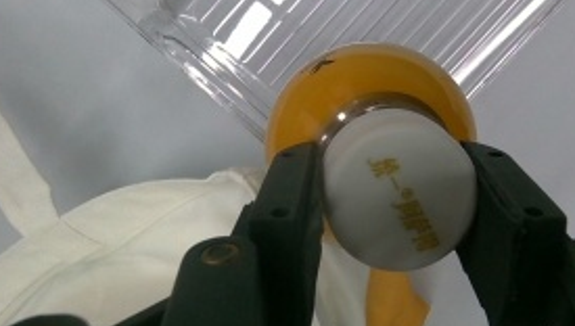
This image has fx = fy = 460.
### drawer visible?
No.

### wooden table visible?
No.

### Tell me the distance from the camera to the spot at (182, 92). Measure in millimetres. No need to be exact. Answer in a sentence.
In camera coordinates, the spot at (182, 92) has a depth of 275 mm.

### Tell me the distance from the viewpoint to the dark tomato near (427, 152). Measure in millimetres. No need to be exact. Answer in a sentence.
This photo doesn't show any dark tomato.

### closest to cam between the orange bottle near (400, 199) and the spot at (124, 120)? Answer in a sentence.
For the orange bottle near (400, 199) versus the spot at (124, 120), closer to the camera is the orange bottle near (400, 199).

